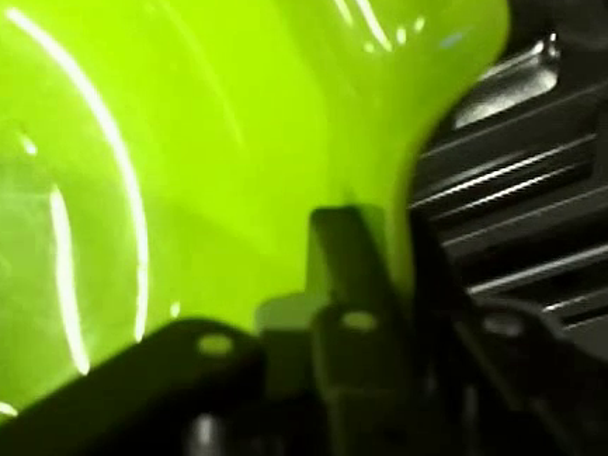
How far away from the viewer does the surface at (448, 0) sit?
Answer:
Roughly 16.7 centimeters.
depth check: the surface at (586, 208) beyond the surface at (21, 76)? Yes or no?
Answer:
Yes
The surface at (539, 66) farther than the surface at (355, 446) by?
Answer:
The gap is 29.6 centimeters.
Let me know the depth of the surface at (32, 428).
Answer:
Close to 10.3 centimeters.
